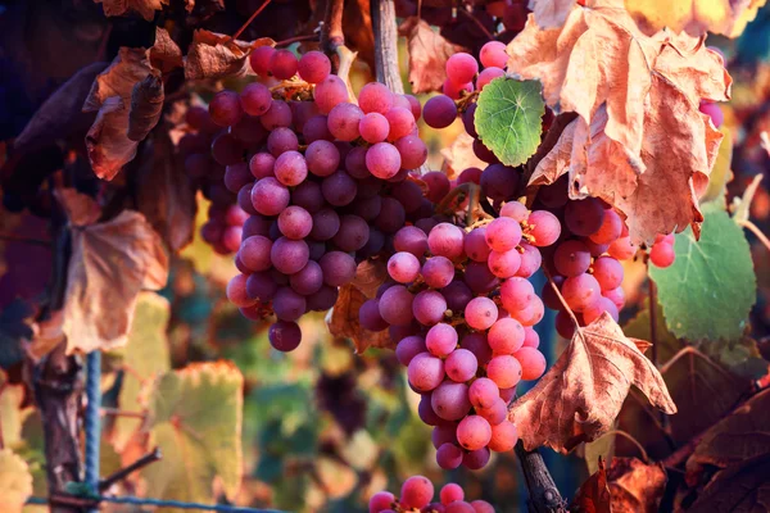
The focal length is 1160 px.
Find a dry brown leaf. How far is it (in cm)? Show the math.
Pixel: (587, 389)
Edge pixels: (521, 435), (639, 352)
Size in the image = √((639 − 521)² + (435 − 352)²) = 144 px
True size ≈ 6.7 cm
Distance from the camera = focal length × true size / size in the image = 1160 × 6.7 / 144 = 54.0 cm
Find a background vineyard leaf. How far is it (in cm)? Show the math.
Pixel: (709, 281)
Edge pixels: (697, 340), (720, 207)
Size in the image = √((720 − 697)² + (340 − 207)²) = 135 px
True size ≈ 8.0 cm
Distance from the camera = focal length × true size / size in the image = 1160 × 8.0 / 135 = 68.7 cm
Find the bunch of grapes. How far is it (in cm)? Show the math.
Pixel: (312, 182)
Edge pixels: (289, 349), (327, 59)
Size in the image = √((327 − 289)² + (349 − 59)²) = 292 px
True size ≈ 13.9 cm
Distance from the camera = focal length × true size / size in the image = 1160 × 13.9 / 292 = 55.2 cm
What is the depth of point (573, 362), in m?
0.543
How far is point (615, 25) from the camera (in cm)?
51.4
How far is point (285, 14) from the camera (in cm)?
65.5
